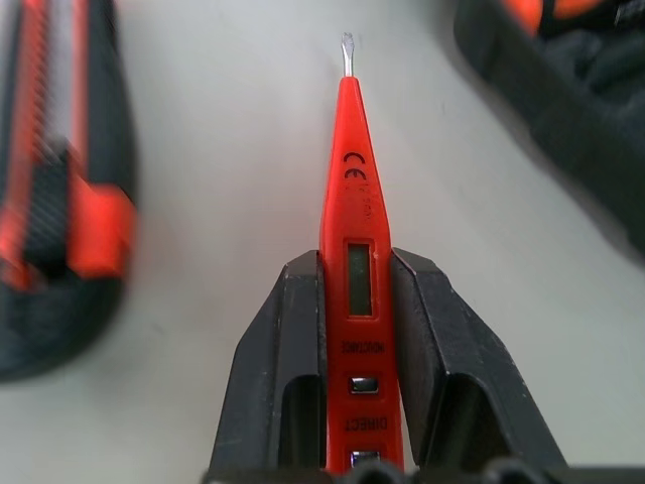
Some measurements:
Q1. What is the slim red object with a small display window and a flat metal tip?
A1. It is a voltage tester screwdriver.

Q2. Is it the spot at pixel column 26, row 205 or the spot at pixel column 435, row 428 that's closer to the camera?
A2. The spot at pixel column 435, row 428

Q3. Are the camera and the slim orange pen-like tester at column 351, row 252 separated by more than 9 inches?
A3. No

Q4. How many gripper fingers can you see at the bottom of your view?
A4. I can see two gripper fingers.

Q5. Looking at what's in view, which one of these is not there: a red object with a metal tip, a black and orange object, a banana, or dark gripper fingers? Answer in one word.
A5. Banana

